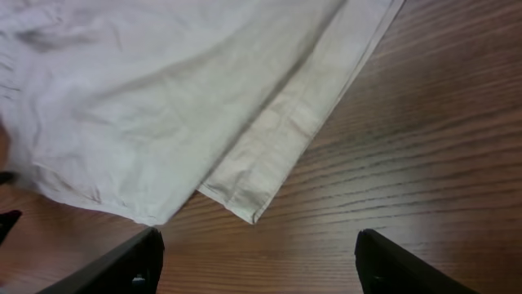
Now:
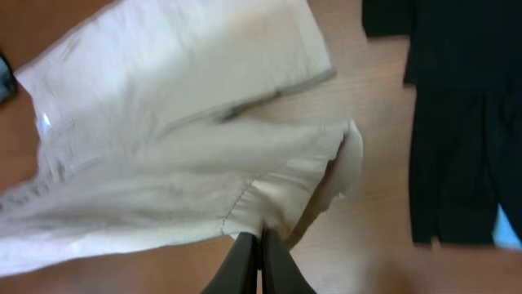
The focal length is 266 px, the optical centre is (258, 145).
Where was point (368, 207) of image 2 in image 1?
[448, 143]
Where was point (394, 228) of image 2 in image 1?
[501, 178]
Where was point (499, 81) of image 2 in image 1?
out of view
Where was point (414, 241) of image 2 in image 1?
out of view
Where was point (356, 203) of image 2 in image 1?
[425, 137]
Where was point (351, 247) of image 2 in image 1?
[409, 208]
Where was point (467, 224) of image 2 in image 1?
out of view
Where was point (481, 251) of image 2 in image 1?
out of view
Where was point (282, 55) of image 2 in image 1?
out of view
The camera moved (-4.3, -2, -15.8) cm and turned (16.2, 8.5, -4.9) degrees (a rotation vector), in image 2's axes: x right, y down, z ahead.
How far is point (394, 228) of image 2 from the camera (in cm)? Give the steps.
In image 1: (501, 178)
Lens distortion: small
Without the rotation = (501, 178) rotated by (-16.2, -8.5, 4.9) degrees = (447, 270)
Shift in x = 447 - 394 = 53 px
Pixels from centre = 447 - 258 = 189 px
Depth = (focal length * move right - pixels from centre * move ahead) / shift = (266 * (-4.3) - 189 * (-15.8)) / 53 = (-1143.8 - (-2986.2)) / 53 = 1842.4 / 53 = 34.8 cm
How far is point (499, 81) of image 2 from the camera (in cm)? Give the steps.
In image 1: out of view, so can't triangulate
Depth by eye ≈ 29.5 cm
